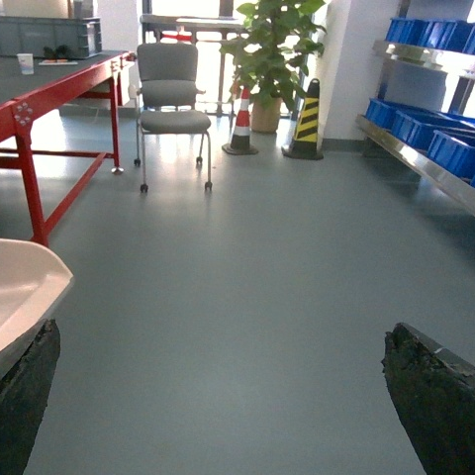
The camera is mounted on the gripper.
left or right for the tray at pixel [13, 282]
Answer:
left
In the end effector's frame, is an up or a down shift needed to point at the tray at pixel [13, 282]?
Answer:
down
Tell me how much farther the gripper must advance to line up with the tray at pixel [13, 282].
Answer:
6.4 in
